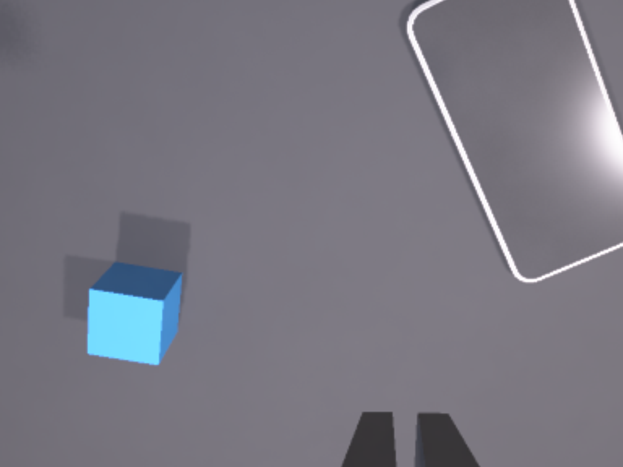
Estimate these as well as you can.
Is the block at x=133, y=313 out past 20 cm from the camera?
Yes.
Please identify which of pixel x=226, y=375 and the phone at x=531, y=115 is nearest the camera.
The phone at x=531, y=115 is closest.
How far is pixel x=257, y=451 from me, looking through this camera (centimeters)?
About 39.1 cm from the camera.
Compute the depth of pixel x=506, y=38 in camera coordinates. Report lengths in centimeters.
Maybe 29.9 cm.
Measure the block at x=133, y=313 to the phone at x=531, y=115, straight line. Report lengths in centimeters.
Close to 20.5 cm.
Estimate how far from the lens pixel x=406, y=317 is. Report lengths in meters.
Its depth is about 0.356 m.
